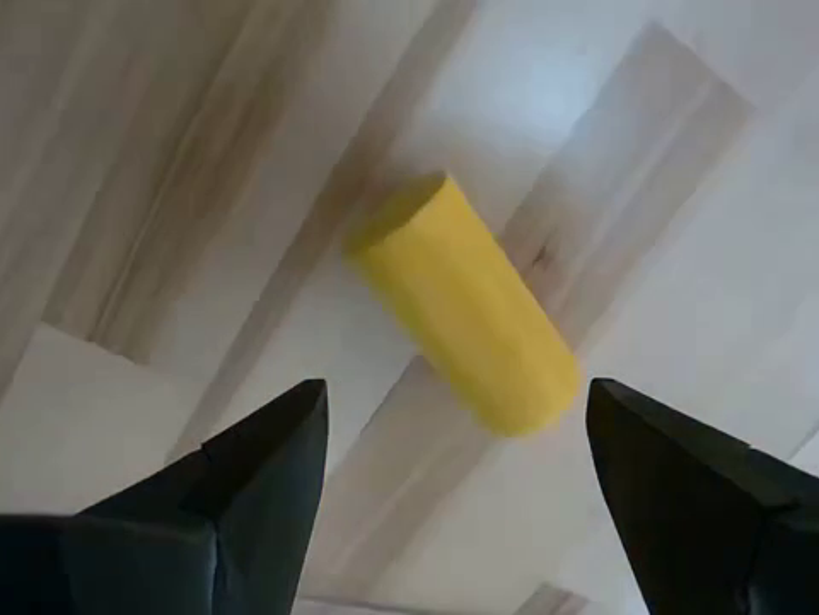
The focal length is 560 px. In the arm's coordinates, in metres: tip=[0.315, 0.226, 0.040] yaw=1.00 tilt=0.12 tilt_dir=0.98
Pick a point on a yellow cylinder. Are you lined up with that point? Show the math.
Yellow cylinder: pixel (464, 325)
Where the gripper would land: (438, 363)
Gap right in the picture ≈ 0.005 m
Gap up in the picture ≈ 0.010 m
Picture right, in the arm's axes = (cos(yaw), sin(yaw)) = (cos(1.00), sin(1.00)) = (0.540, 0.841)
Picture up, in the arm's axes = (-sin(yaw), cos(yaw)) = (-0.841, 0.540)
Move = gap right × picture right + gap up × picture up = 0.005 × (0.540, 0.841) + 0.010 × (-0.841, 0.540) = (-0.006, 0.010) m
Goal = tip + move = (0.315, 0.226) + (-0.006, 0.010) = (0.309, 0.236) m
Distance to move = √((-0.006)² + 0.010²) = 0.012 m
Lined up (within 0.02 m)? 0.012 < 0.02, so yes
